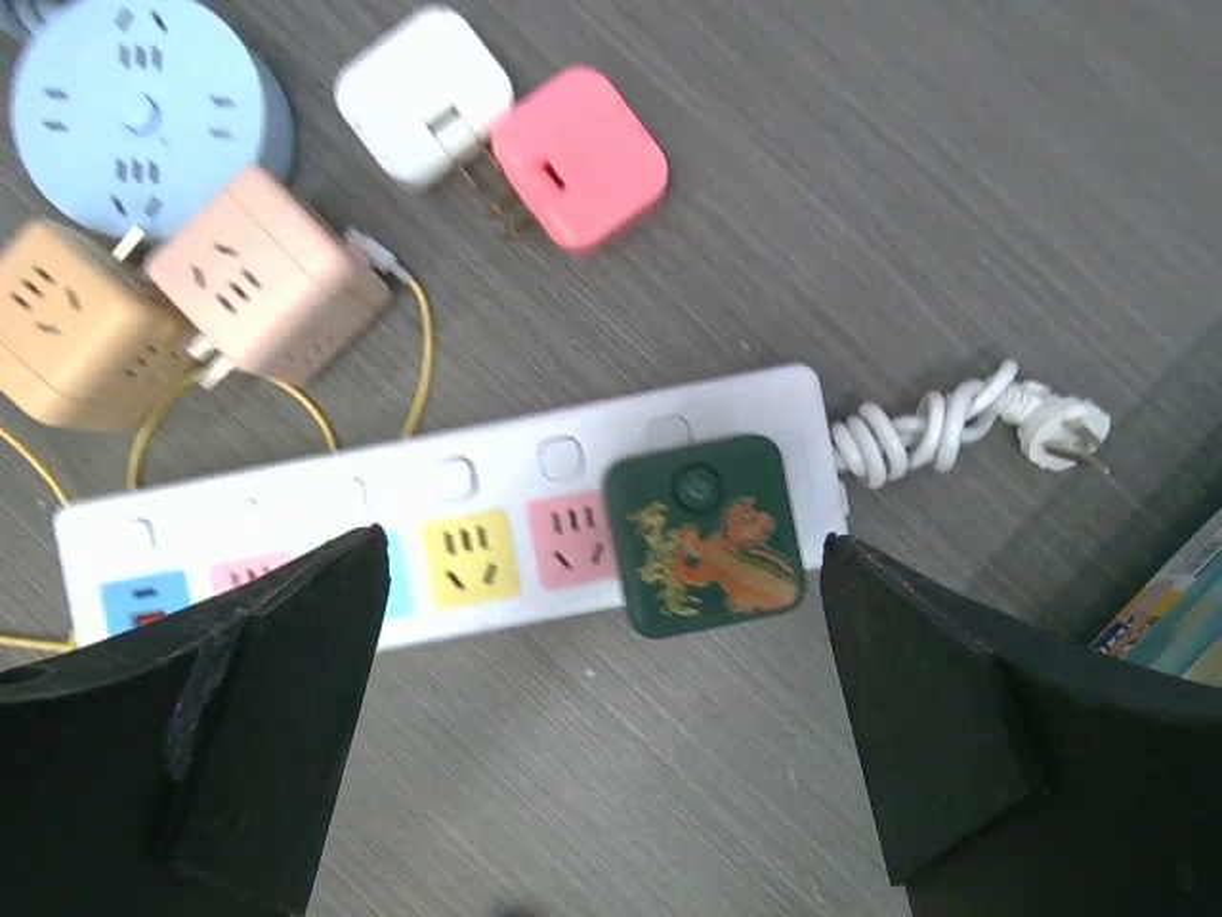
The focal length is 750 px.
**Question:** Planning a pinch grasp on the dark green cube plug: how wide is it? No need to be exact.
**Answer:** about 0.05 m

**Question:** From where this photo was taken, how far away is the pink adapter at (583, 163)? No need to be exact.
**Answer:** about 0.30 m

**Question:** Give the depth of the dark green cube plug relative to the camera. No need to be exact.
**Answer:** about 0.23 m

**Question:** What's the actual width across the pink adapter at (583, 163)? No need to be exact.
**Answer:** about 0.06 m

